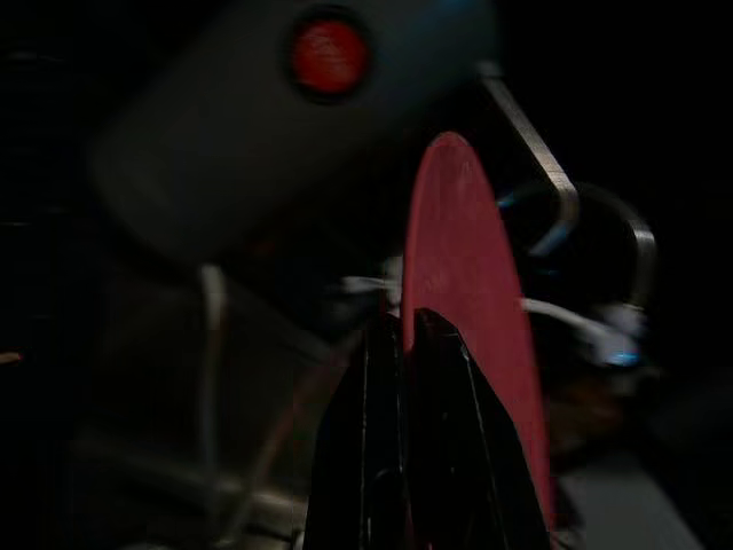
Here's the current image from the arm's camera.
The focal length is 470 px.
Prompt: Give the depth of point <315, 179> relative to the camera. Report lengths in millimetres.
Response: 283 millimetres or so.

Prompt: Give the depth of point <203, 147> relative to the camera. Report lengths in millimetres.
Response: 257 millimetres or so.

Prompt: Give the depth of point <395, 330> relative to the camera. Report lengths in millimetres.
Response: 97 millimetres or so.

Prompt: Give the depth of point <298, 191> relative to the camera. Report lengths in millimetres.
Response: 287 millimetres or so.

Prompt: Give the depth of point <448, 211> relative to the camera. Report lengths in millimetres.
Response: 166 millimetres or so.

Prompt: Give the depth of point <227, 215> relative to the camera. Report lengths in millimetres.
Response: 282 millimetres or so.

